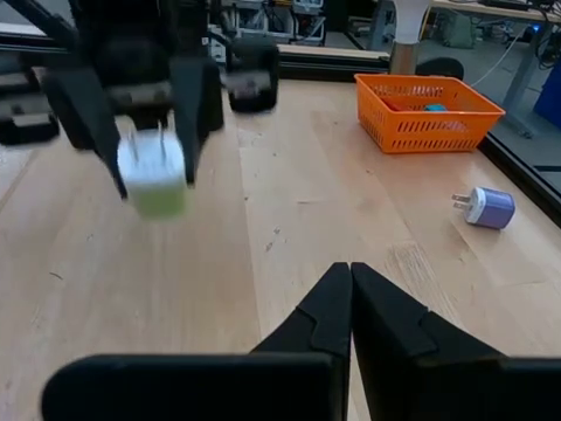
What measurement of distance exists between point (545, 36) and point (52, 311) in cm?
290.0

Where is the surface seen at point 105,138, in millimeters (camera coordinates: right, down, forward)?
(-94, -39, 213)

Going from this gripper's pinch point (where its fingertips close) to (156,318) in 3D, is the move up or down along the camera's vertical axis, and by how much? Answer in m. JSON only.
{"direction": "down", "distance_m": 0.048}

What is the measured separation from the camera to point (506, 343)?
24.2 centimetres

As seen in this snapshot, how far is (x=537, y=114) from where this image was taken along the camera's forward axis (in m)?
2.769

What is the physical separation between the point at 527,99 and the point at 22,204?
11.543 ft

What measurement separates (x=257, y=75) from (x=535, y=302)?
266mm

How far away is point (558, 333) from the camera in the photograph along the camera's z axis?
0.249 m

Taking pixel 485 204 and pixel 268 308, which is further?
pixel 485 204

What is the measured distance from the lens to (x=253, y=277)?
0.274 metres

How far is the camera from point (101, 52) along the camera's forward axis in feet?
0.758

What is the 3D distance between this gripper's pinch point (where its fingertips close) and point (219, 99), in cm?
18.1

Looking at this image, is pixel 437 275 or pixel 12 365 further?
pixel 437 275

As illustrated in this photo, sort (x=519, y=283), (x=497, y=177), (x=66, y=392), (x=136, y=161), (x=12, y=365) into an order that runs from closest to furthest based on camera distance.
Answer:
(x=66, y=392) → (x=136, y=161) → (x=12, y=365) → (x=519, y=283) → (x=497, y=177)

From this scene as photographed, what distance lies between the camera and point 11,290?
25.2cm

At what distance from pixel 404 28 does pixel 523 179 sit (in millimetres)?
263

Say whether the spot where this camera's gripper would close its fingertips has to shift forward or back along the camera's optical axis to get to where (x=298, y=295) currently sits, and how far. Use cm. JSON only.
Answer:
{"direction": "forward", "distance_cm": 15.6}

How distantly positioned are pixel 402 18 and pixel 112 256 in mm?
467

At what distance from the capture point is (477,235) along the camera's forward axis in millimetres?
328

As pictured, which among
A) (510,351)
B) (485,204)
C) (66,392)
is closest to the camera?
(66,392)

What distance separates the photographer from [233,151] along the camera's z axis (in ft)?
1.344

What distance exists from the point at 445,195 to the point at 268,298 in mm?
225

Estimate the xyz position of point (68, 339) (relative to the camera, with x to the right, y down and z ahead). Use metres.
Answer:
(-0.122, 0.075, 0.227)

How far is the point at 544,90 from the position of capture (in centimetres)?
268.2

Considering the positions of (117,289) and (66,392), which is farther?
(117,289)

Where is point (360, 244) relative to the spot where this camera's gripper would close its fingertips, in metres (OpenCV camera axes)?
(0.046, 0.009, 0.200)

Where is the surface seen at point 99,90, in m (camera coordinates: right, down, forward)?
(-0.102, -0.068, 0.222)
